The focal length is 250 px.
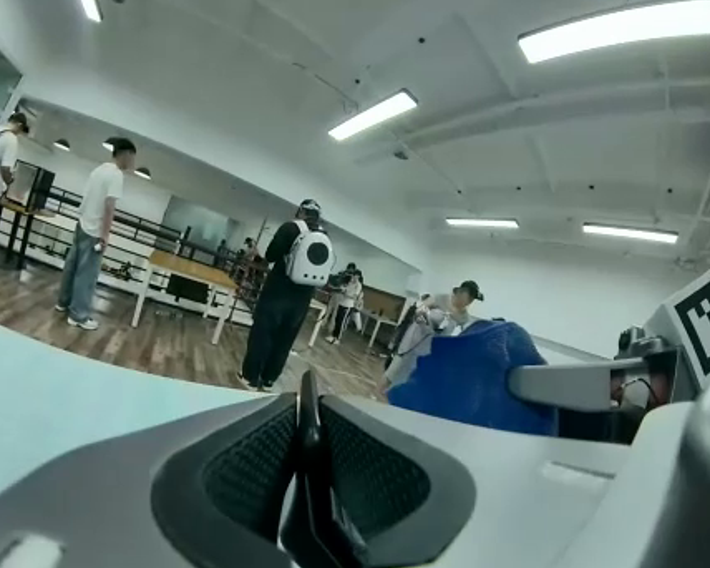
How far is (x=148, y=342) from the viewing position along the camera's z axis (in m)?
1.782

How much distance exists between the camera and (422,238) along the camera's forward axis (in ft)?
18.893

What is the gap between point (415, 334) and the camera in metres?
2.387

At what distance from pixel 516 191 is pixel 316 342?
13.564ft

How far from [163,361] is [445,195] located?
4932mm

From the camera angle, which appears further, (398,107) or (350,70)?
(350,70)

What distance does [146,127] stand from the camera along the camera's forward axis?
219.4cm

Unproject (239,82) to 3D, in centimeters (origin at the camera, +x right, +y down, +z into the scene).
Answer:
(-156.7, -297.4, 275.7)

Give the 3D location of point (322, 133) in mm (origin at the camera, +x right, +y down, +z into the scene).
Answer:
(-471, -2521, 3767)

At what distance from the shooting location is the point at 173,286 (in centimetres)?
322.3

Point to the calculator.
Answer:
[317,492]

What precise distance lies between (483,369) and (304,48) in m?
3.506

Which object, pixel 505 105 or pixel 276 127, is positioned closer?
pixel 505 105

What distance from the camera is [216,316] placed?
336.2cm

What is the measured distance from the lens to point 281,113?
326.8cm

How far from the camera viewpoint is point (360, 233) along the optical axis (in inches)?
184.84

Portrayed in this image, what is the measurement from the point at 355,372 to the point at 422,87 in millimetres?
3826

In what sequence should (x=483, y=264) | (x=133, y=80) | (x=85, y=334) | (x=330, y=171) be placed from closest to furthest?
(x=85, y=334), (x=133, y=80), (x=330, y=171), (x=483, y=264)
